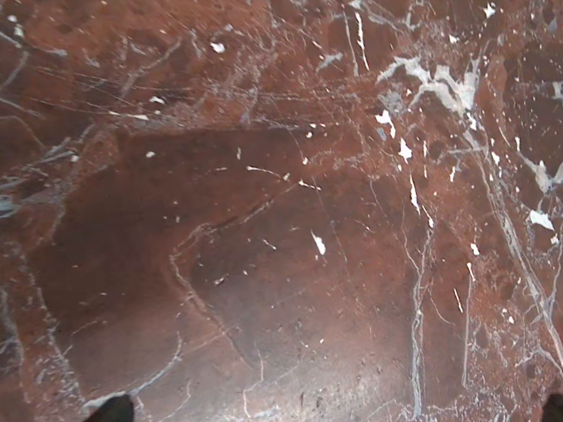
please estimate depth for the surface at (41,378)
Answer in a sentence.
The distance from the camera to the surface at (41,378) is 18.7 centimeters.
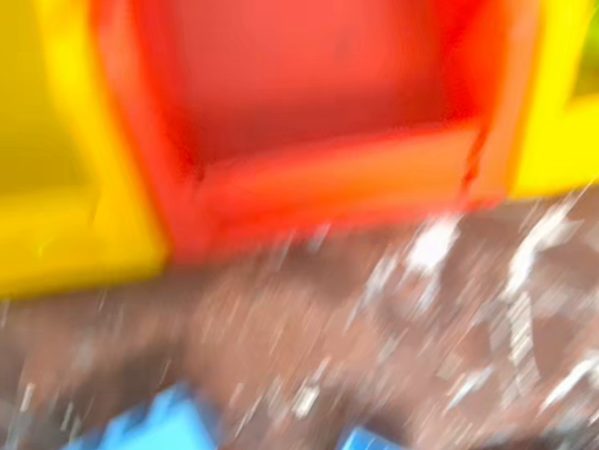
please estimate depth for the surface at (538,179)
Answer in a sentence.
The distance from the camera to the surface at (538,179) is 19.1 centimeters.
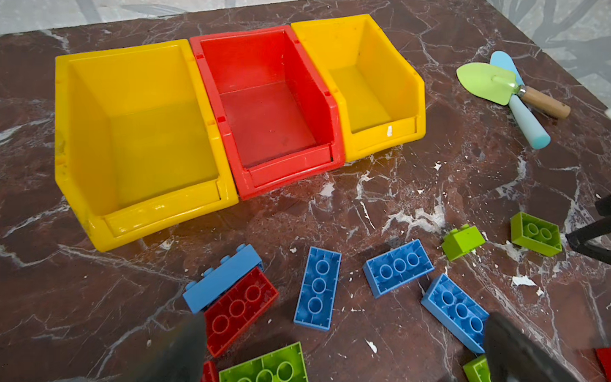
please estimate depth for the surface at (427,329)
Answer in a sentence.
The distance from the camera to the surface at (427,329) is 27.6 centimeters.
